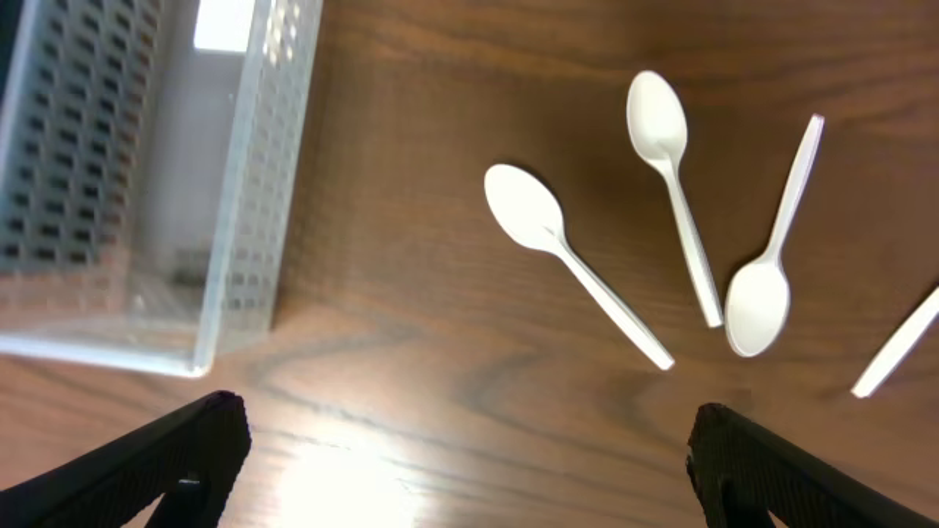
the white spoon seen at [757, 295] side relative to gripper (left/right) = right
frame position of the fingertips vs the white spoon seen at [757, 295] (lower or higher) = lower
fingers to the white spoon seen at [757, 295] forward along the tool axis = 20cm
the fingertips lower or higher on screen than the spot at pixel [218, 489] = higher
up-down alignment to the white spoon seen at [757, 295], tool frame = down 7cm
